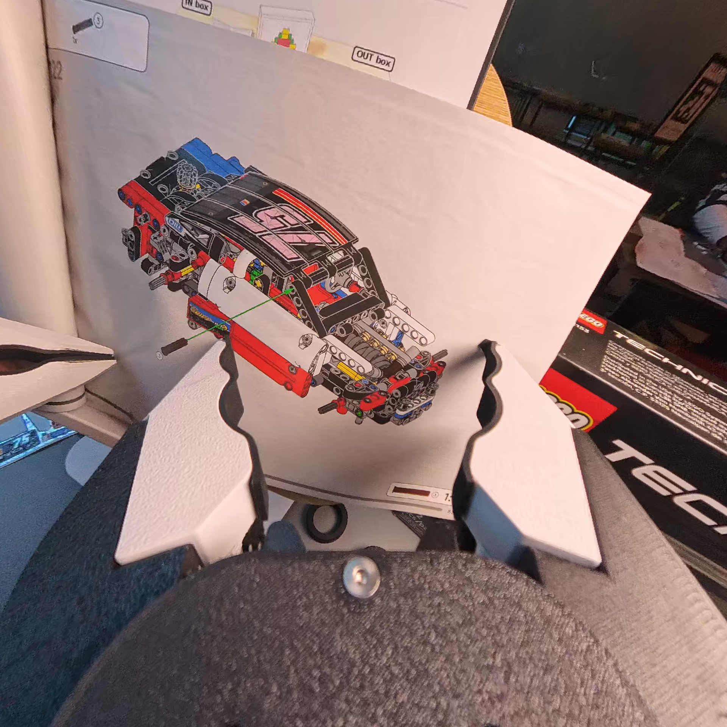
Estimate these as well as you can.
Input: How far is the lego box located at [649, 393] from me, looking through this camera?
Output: 14cm.
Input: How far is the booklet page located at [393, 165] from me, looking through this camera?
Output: 11cm.
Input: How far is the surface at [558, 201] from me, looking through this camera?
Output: 11cm.
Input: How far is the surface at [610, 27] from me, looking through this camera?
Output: 222cm.
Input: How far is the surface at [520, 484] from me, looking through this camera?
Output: 7cm.
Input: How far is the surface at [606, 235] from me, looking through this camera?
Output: 12cm.
